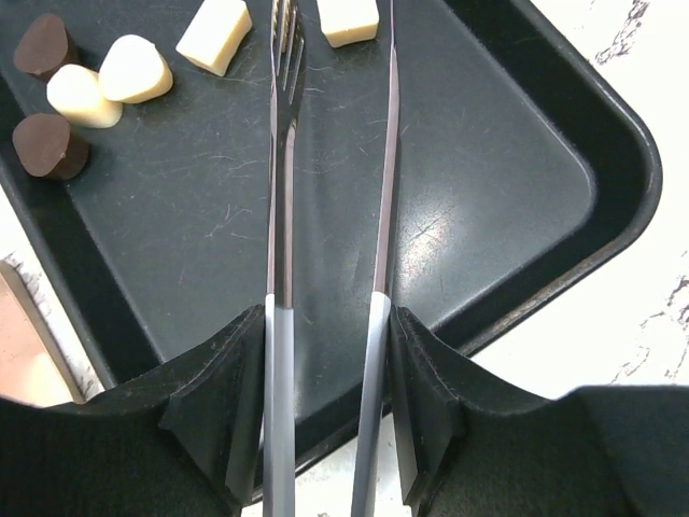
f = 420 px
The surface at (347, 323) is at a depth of 7 in.
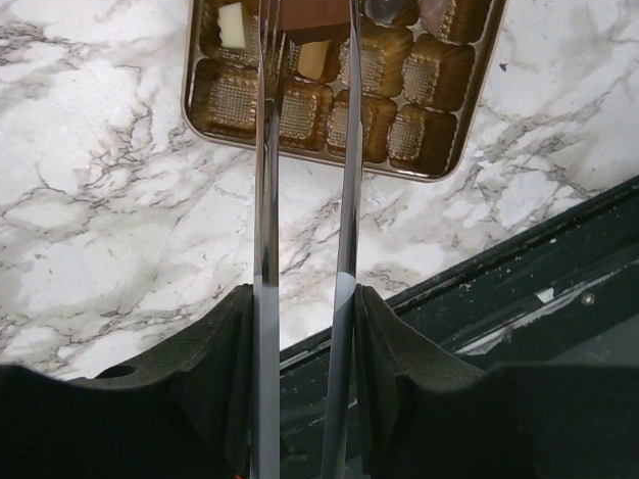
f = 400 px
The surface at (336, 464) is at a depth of 5 in.
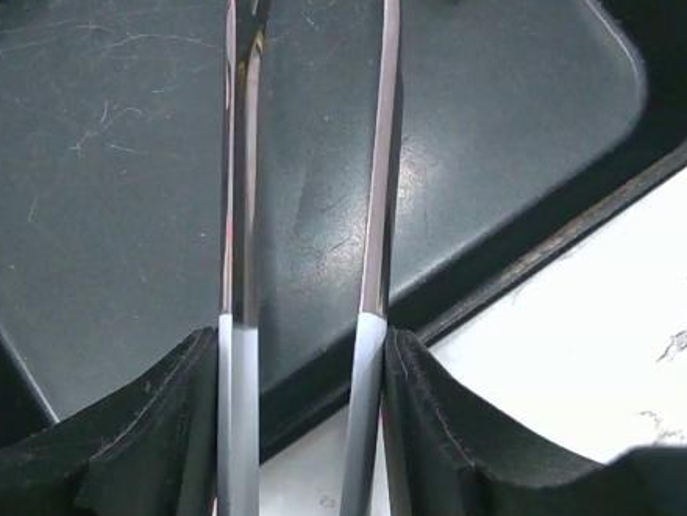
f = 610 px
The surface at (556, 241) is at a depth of 6 in.
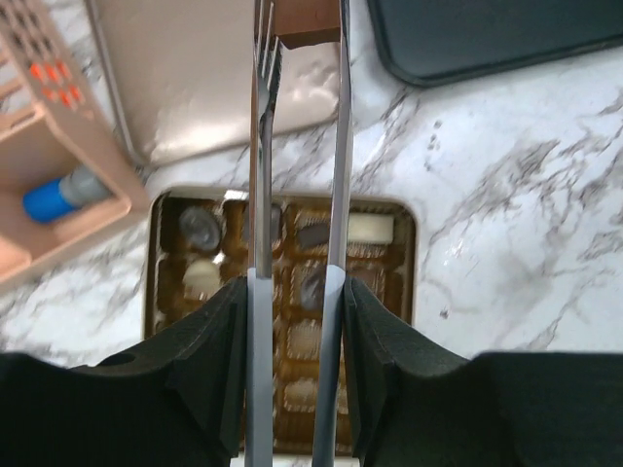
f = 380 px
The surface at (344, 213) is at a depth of 5 in.
